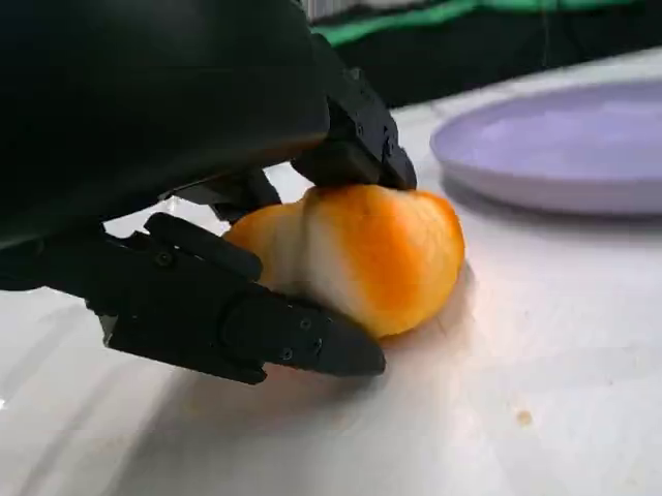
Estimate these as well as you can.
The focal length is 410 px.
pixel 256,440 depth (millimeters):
130
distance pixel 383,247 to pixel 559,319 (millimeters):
74
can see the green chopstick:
No
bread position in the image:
362,253
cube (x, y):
Not in view
